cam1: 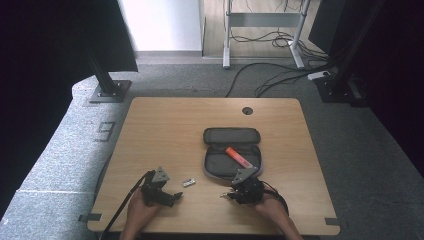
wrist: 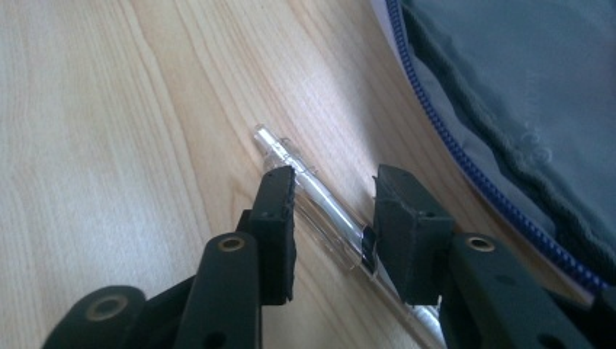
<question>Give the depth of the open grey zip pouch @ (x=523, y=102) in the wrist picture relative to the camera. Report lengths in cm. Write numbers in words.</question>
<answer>twelve centimetres</answer>
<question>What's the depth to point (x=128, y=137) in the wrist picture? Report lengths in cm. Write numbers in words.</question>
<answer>thirteen centimetres</answer>
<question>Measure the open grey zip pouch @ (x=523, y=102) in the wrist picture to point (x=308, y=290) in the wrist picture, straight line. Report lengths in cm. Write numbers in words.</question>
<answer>ten centimetres</answer>
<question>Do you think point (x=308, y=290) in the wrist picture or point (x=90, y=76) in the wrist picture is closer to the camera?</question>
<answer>point (x=308, y=290) in the wrist picture</answer>
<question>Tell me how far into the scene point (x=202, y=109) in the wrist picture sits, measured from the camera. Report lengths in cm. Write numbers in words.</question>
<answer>thirteen centimetres</answer>
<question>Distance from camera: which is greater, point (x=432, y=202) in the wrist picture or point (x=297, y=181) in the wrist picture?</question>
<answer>point (x=297, y=181) in the wrist picture</answer>
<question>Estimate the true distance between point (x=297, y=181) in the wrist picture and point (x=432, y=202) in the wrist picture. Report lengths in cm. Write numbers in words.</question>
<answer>six centimetres</answer>
